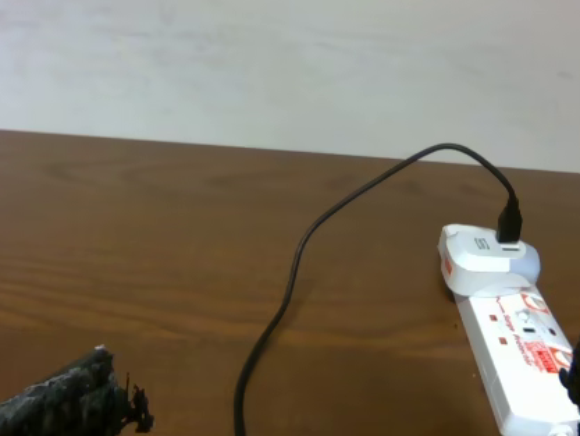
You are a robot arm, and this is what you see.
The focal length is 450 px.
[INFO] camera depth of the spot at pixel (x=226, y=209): 48.8 cm.
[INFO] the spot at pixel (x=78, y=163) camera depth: 57.3 cm.
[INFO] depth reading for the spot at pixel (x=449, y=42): 53.2 cm.
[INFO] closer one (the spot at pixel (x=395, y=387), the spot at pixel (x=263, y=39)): The spot at pixel (x=395, y=387).
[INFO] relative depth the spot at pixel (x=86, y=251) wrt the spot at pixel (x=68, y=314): 6.8 cm.
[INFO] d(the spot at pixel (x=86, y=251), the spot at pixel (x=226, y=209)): 13.8 cm.
